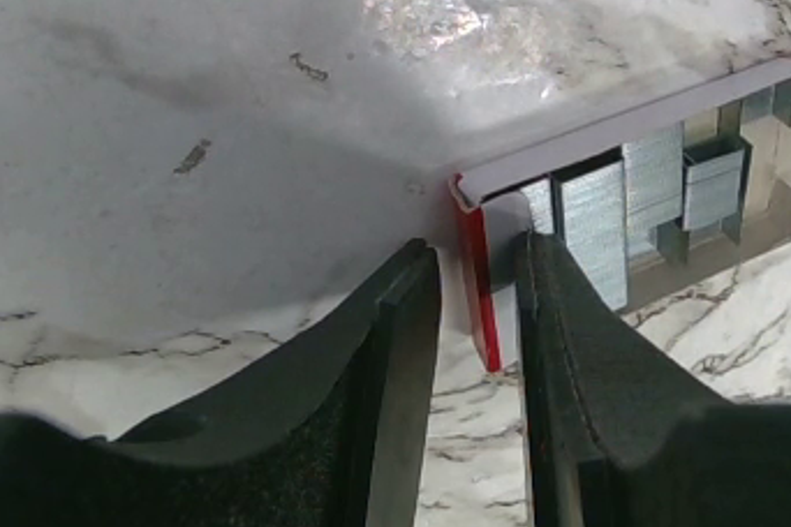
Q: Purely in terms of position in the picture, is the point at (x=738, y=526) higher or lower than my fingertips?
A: Lower.
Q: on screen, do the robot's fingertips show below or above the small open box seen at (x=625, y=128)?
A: Below.
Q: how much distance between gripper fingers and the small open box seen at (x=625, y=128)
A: Roughly 0.033 m.
